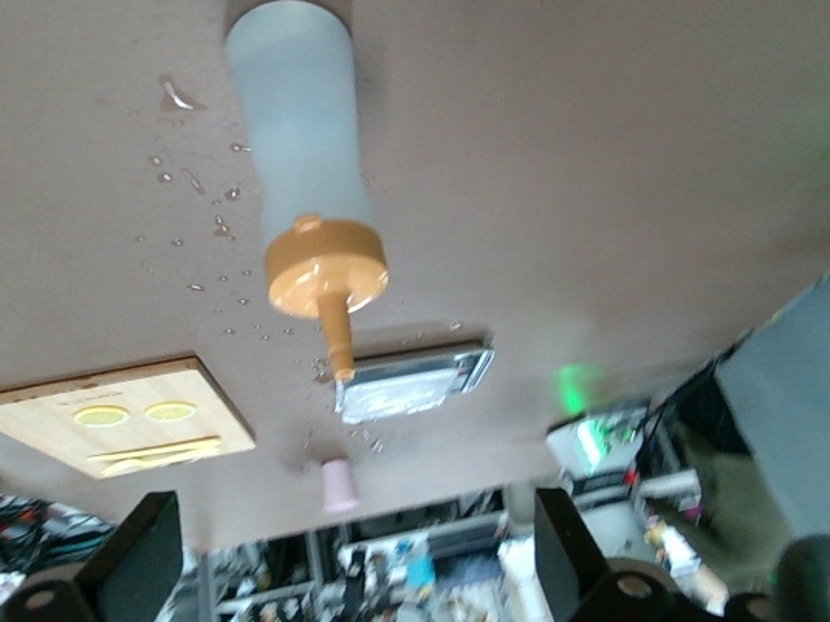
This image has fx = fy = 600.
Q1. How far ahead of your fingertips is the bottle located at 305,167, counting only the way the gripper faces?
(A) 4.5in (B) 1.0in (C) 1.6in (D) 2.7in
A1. A

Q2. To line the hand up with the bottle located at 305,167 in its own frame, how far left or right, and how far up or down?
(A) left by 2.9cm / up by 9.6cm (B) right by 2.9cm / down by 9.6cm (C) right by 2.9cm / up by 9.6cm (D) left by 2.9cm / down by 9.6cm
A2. A

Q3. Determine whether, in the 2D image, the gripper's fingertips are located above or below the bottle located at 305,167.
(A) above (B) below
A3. B

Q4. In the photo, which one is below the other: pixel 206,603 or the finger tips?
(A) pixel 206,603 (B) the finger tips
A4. A

